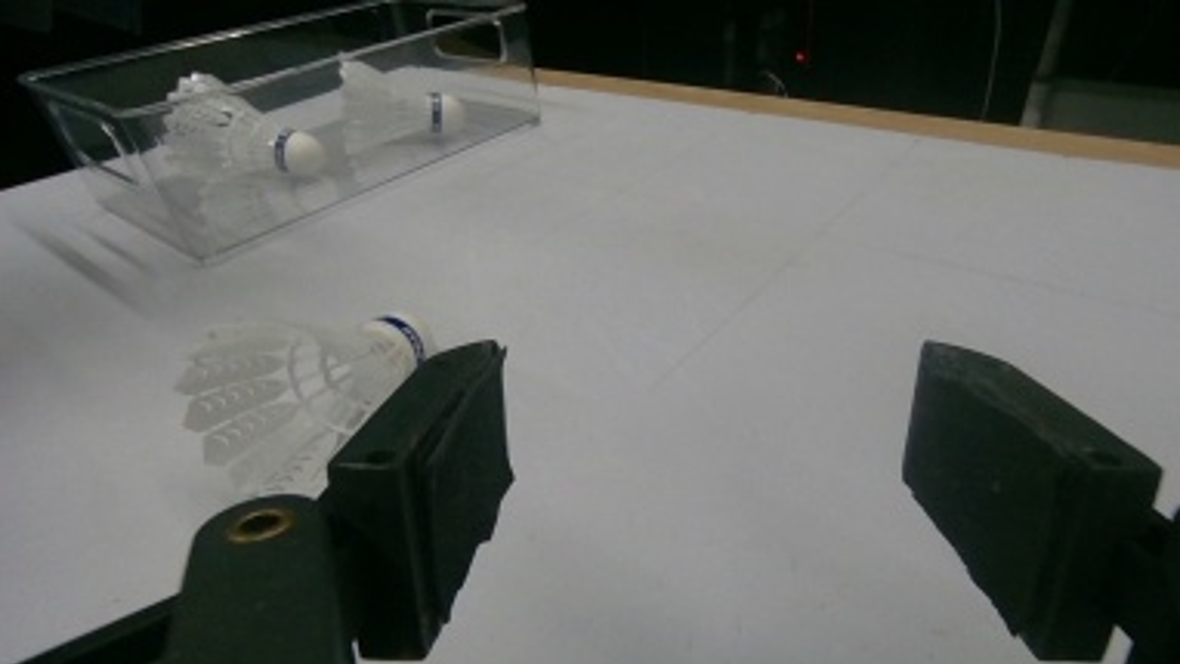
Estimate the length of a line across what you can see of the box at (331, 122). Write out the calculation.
True size ≈ 26.8 cm
Opposite edges: (83, 174), (534, 80)
Size in pixels = √((534 − 83)² + (174 − 80)²) = 461 px
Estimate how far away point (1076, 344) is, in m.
0.236
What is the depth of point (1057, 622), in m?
0.073
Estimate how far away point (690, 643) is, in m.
0.159
